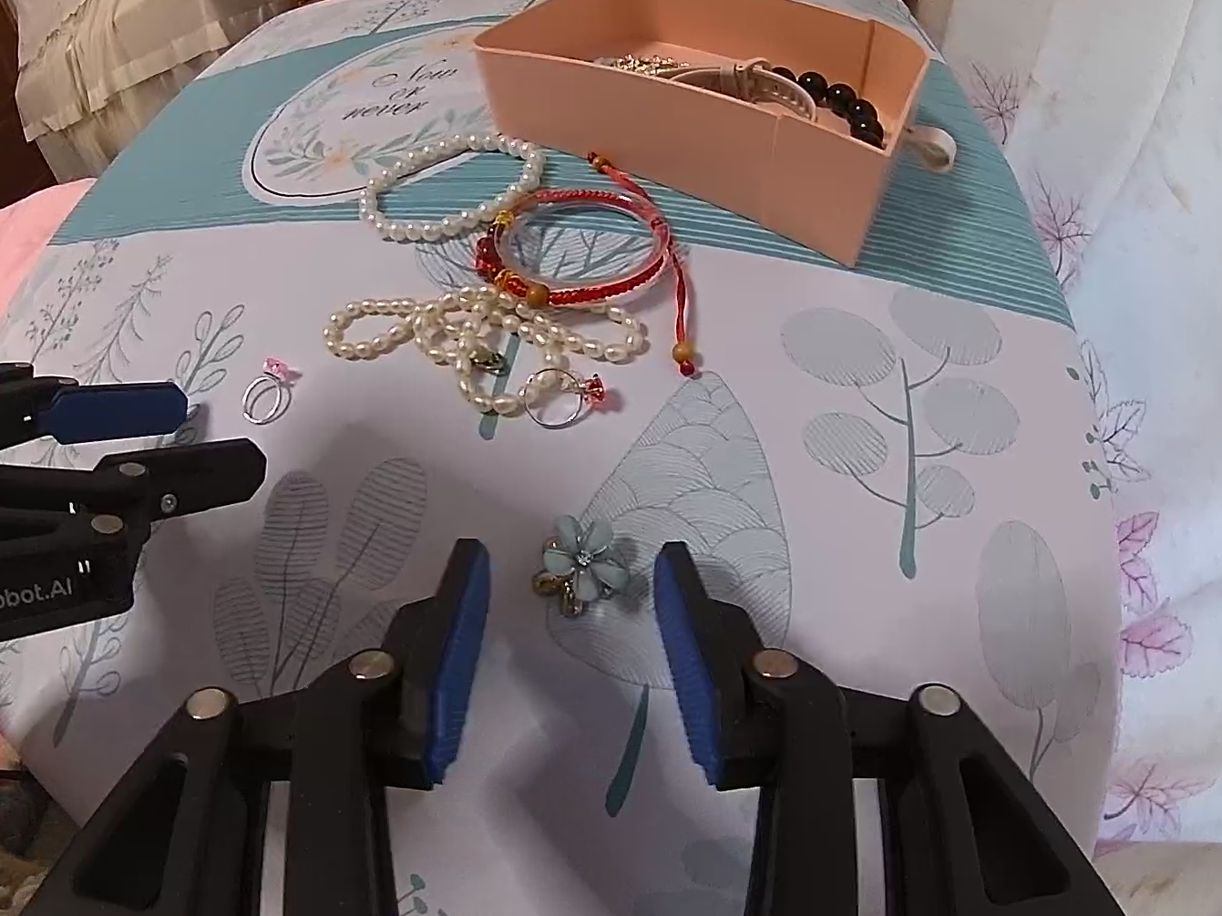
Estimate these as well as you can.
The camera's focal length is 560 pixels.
what's the camera-frame offset from the pink box at (728,153) to the red stone at (559,395) (left/right, up/down, forward/back)? (Unit: inches)
Answer:
2.2 inches to the left; 3.3 inches down; 0.3 inches back
Is the pale blue flower brooch narrower than a width of 2 inches? True or false?
Answer:
true
To get to the pale blue flower brooch, does the red stone need to travel up or down in the frame?
Answer:
down
